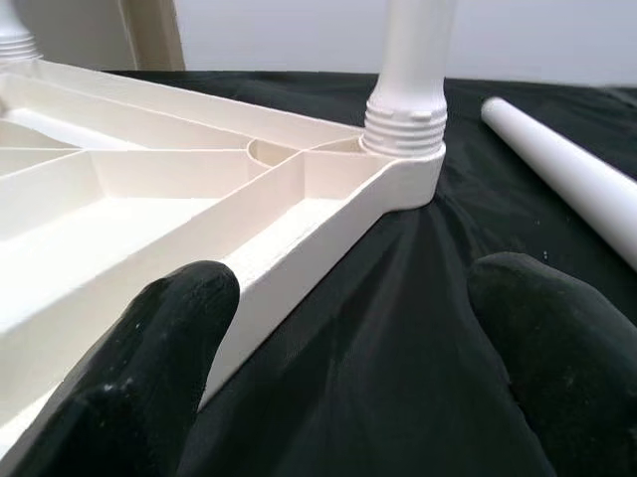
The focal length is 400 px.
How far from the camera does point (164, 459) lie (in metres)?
0.064

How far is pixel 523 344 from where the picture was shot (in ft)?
0.248

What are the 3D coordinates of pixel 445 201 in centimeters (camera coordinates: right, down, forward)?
(7.4, -1.9, 23.4)

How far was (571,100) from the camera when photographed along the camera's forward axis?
1.352 feet

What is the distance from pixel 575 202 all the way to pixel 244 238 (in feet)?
0.558

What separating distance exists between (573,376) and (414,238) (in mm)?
139

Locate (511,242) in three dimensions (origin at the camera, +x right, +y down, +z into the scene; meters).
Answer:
(0.095, 0.005, 0.197)

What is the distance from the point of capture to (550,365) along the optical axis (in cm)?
6.8

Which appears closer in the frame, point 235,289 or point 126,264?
point 235,289

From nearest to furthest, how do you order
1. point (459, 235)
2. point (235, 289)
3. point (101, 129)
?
point (235, 289) < point (459, 235) < point (101, 129)

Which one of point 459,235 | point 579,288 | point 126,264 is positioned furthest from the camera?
point 459,235

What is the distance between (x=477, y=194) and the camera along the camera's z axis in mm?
241

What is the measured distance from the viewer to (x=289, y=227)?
20.7 centimetres

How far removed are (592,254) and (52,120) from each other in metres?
0.390

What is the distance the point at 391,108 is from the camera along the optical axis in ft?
0.639

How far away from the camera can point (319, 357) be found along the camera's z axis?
0.140m

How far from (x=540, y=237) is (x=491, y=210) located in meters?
0.032

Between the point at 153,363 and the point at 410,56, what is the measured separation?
17.1 centimetres

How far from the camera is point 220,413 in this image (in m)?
0.122

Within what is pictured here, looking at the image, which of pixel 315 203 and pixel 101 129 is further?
pixel 101 129

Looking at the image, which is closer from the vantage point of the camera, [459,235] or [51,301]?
[51,301]

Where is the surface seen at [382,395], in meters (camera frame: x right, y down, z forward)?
(0.021, 0.051, 0.127)
